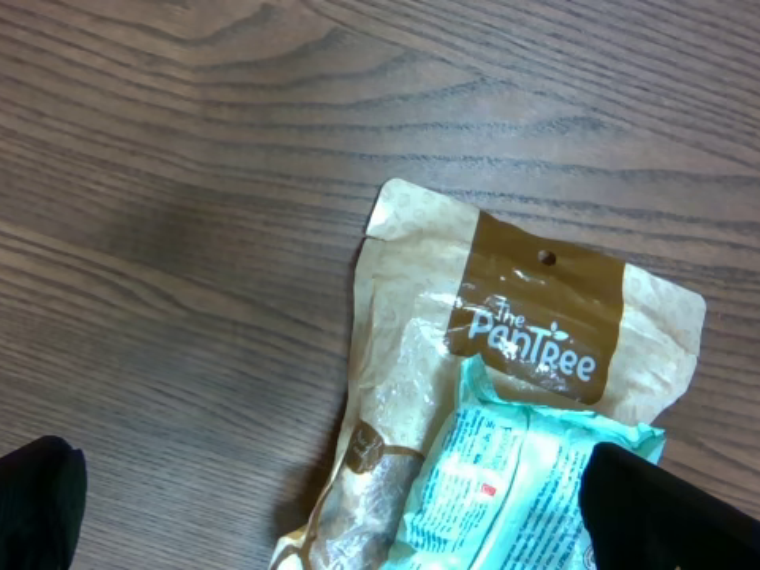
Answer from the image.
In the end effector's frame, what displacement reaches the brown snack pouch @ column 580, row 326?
Right 0.106 metres; down 0.035 metres; forward 0.111 metres.
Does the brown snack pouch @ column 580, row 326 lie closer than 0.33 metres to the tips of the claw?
Yes.
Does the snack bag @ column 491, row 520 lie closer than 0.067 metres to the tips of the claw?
No.
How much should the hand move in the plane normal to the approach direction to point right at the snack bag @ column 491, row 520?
Right 0.066 metres; down 0.096 metres.
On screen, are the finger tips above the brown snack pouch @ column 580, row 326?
No.
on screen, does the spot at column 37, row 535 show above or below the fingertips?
Below.
